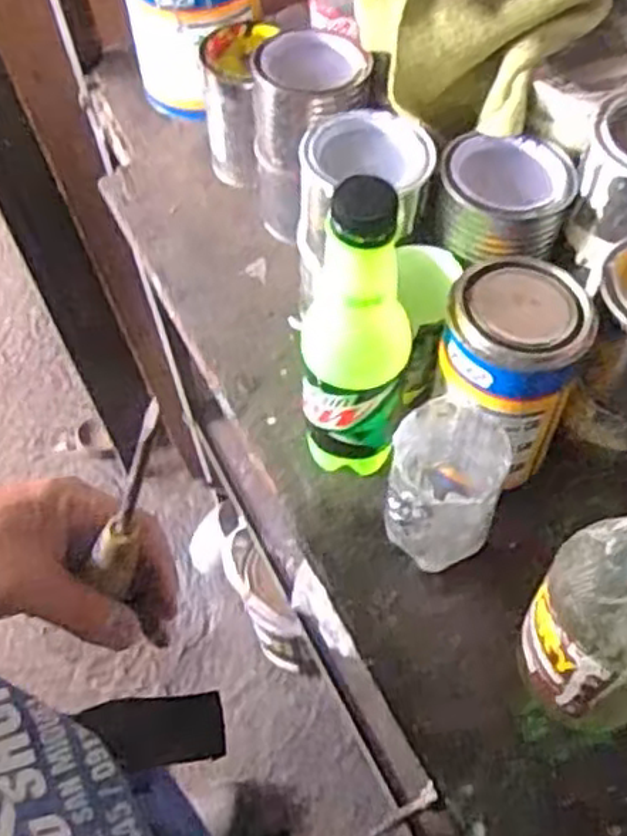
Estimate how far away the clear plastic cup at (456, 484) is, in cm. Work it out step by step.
Edges: (443, 395), (443, 572)
Actual span ≈ 9.4 cm
Span in pixels = 572 − 395 = 177 px
Focal length ≈ 870 px
Depth = focal length × actual span / span in pixels = 870 × 9.4 / 177 = 46.2 cm
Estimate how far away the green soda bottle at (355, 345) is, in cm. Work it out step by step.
Edges: (355, 175), (355, 475)
Actual span ≈ 15.4 cm
Span in pixels = 475 − 175 = 300 px
Depth = focal length × actual span / span in pixels = 870 × 15.4 / 300 = 44.7 cm
